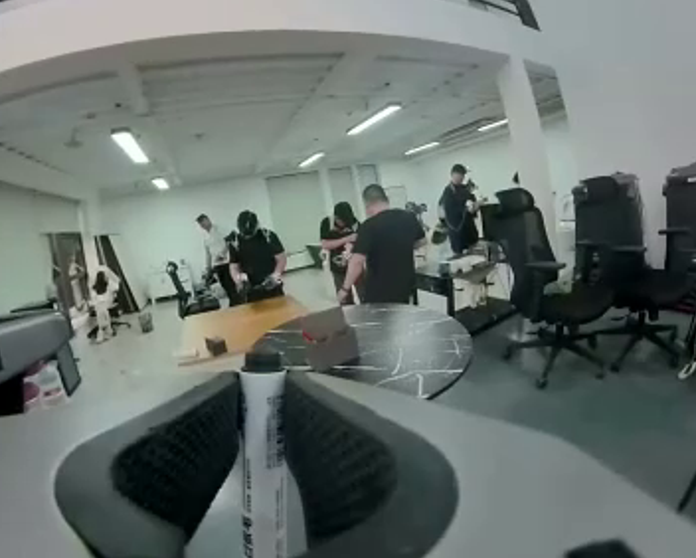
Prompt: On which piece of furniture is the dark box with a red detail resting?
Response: The round black table with white lines

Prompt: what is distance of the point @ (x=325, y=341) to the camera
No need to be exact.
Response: 100cm.

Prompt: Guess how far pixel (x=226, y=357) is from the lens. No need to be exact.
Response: 171cm.

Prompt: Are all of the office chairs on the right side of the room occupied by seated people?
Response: No, they are empty

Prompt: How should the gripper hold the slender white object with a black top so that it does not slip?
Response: Firmly around its body, kept upright

